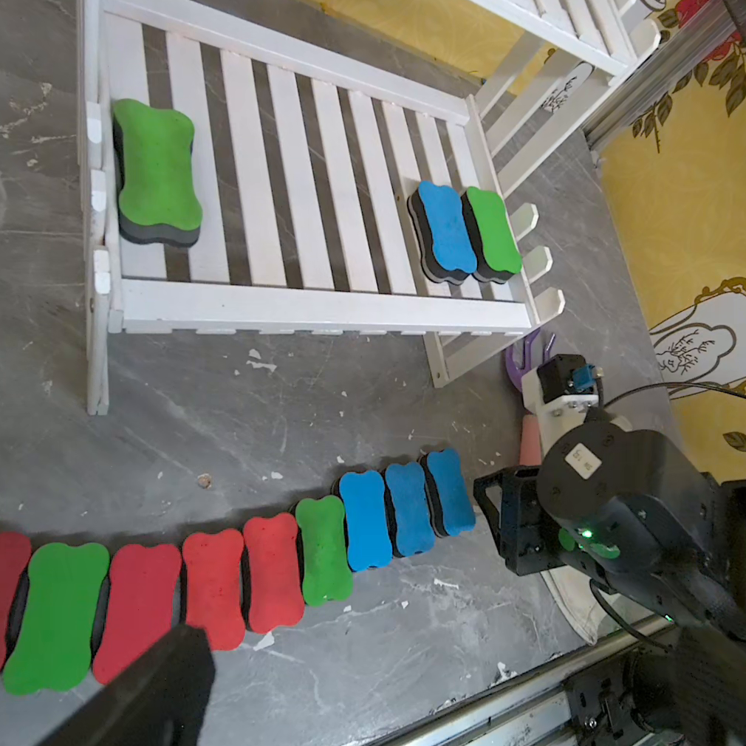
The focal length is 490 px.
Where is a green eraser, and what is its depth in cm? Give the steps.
Pixel: (153, 134)
Opposite edges: (153, 108), (162, 241)
Size in the image = √((162 - 153)² + (241 - 108)²) = 133 px
Real size ≈ 7.0 cm
Depth = focal length · real size / size in the image = 490 · 7.0 / 133 = 25.8 cm
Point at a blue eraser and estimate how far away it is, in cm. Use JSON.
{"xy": [360, 487], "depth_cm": 40.1}
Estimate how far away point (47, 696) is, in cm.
27.7
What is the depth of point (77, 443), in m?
0.32
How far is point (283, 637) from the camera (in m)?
0.35
